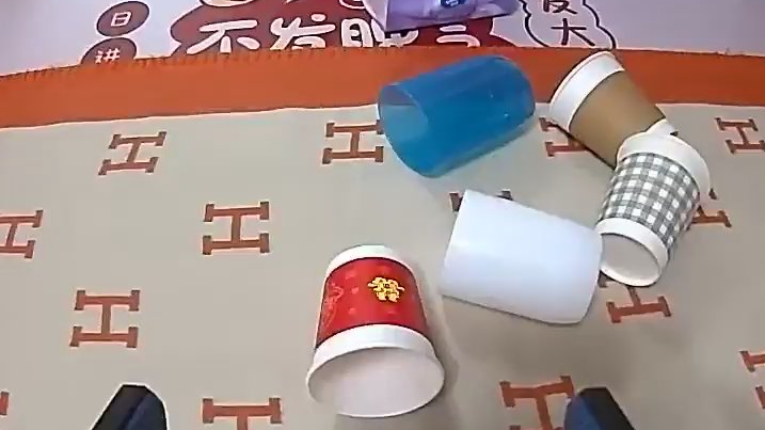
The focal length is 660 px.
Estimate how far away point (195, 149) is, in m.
0.505
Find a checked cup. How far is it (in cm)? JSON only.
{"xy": [651, 206], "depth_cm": 39.9}
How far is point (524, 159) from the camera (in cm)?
50.4
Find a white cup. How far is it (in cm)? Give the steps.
Pixel: (518, 261)
Edges: (449, 238), (597, 284)
Span in the image = √((597 - 449)² + (284 - 238)²) = 155 px
True span ≈ 9.4 cm
Depth = focal length · true span / span in the image = 660 · 9.4 / 155 = 40.0 cm
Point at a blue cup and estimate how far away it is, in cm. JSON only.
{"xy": [456, 115], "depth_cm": 46.3}
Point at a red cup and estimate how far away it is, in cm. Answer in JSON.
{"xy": [372, 329], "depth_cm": 33.2}
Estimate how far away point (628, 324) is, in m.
0.410
